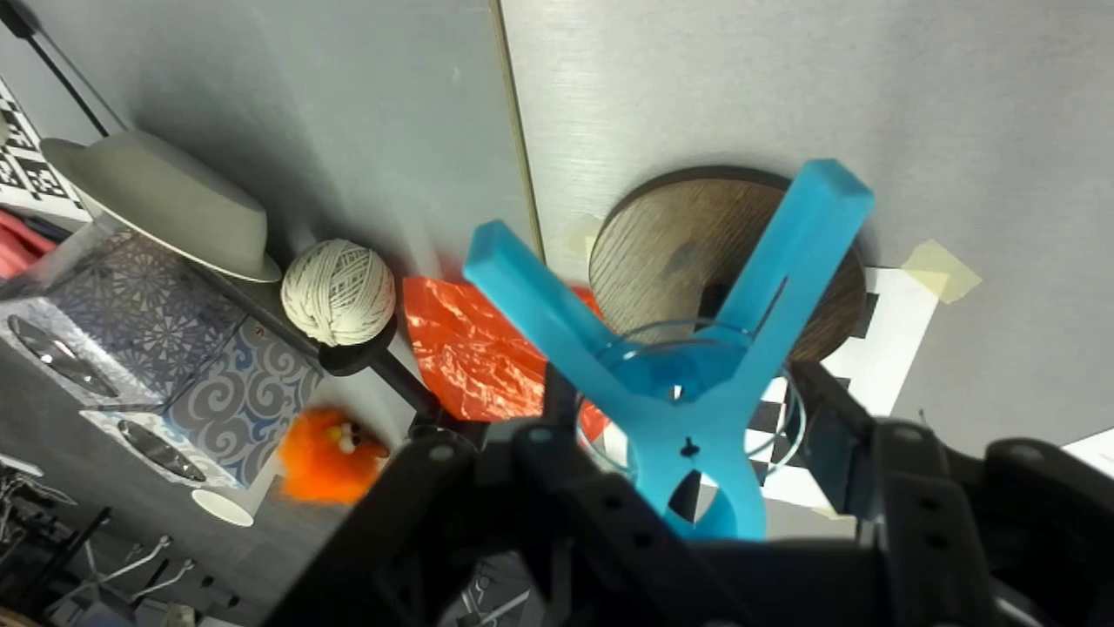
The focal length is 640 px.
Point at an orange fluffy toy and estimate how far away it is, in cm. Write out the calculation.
Position in the image: (331, 454)
Opposite edges: (306, 500), (351, 421)
Apparent span = √((351 - 306)² + (500 - 421)²) = 91 px
True span ≈ 9.7 cm
Distance = focal length × true span / apparent span = 640 × 9.7 / 91 = 68.2 cm
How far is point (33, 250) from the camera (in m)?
0.633
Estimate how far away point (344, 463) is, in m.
0.680
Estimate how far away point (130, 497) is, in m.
4.291
